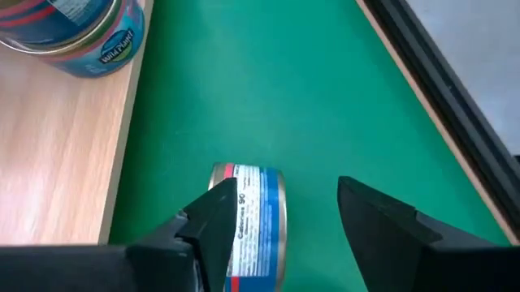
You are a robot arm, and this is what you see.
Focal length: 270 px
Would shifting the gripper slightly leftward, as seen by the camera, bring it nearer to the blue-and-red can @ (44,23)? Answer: Yes
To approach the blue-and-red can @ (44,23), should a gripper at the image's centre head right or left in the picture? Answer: Left
